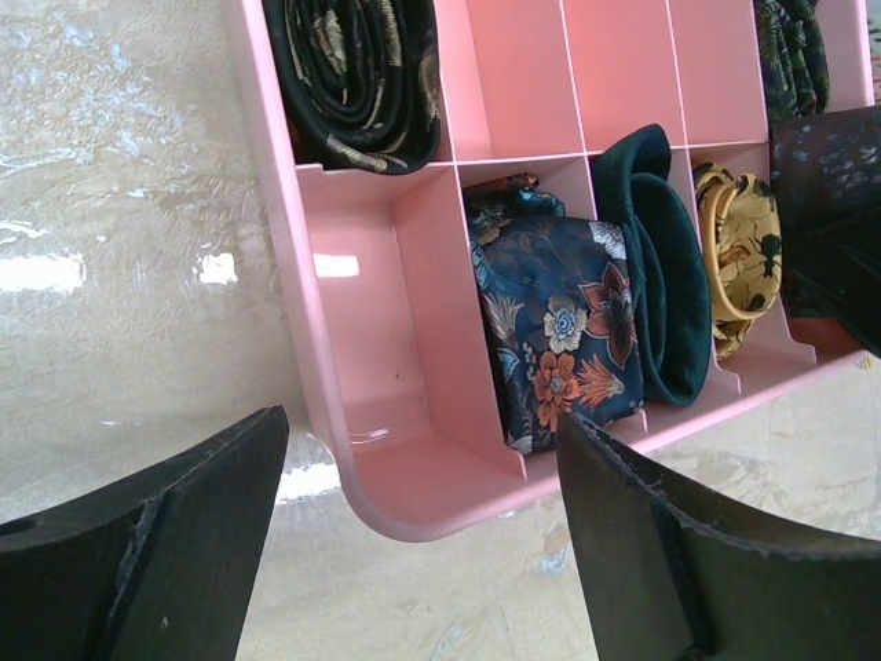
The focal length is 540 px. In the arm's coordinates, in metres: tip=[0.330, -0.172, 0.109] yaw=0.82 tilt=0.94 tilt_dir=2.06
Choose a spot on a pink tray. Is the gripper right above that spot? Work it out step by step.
Pink tray: at (548, 81)
Spot straight below the gripper: (336, 395)
Gap right in the picture ~ 0.086 m
Gap up in the picture ~ 0.141 m
Picture right, in the arm's axes = (cos(yaw), sin(yaw)) = (cos(0.82), sin(0.82)) = (0.682, 0.731)
Picture up, in the arm's axes = (-sin(yaw), cos(yaw)) = (-0.731, 0.682)
Move = gap right * picture right + gap up * picture up = 0.086 * (0.682, 0.731) + 0.141 * (-0.731, 0.682) = (-0.044, 0.159) m
Target = tip + move = (0.330, -0.172) + (-0.044, 0.159) = (0.286, -0.013) m
Length of the move = sqrt((-0.044)**2 + 0.159**2) = 0.165 m
Lined up (within 0.02 m)? 0.165 >= 0.02, so no
